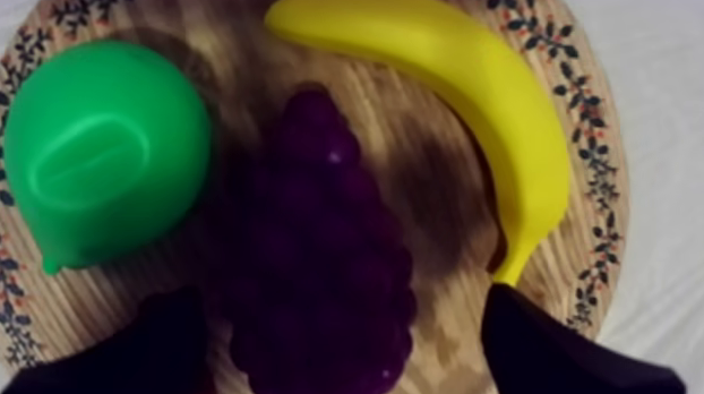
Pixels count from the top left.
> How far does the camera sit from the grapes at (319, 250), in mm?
About 128 millimetres.
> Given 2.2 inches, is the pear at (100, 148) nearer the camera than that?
No.
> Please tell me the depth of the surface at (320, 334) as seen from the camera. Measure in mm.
About 126 millimetres.
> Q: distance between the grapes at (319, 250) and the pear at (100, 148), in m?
About 0.068 metres.
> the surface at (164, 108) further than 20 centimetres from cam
No.
